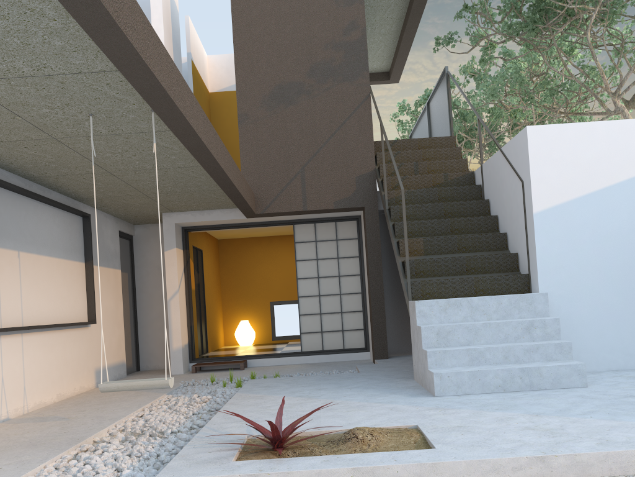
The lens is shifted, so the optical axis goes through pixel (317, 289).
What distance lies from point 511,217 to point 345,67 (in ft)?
10.4

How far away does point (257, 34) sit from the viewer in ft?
23.5

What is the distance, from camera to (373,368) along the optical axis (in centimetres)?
613

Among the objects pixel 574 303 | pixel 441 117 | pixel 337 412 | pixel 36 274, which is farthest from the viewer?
pixel 441 117

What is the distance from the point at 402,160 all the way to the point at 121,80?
179 inches

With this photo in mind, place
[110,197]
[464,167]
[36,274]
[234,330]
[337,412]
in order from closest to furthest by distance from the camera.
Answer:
[337,412] < [36,274] < [110,197] < [464,167] < [234,330]

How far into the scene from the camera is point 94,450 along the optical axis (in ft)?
11.8

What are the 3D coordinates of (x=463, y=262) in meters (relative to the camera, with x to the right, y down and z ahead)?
(1.43, -0.27, 5.35)

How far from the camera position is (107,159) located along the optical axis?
15.6 ft

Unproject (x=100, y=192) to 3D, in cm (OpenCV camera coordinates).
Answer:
(-237, -107, 596)

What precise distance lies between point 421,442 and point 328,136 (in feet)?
16.6

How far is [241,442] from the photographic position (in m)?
3.11

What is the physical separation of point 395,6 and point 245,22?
2538mm

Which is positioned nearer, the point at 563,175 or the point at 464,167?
the point at 563,175

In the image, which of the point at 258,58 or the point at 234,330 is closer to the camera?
the point at 258,58

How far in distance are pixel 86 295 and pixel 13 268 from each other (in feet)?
4.92

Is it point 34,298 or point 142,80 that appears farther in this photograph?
point 34,298

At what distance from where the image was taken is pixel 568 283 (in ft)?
16.1

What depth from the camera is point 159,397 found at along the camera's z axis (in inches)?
214

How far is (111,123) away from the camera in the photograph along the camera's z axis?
3.88 meters

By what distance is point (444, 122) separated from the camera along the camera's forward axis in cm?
798

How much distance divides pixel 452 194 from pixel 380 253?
122cm

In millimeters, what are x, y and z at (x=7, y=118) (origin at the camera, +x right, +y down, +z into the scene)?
(-2072, -1147, 3655)
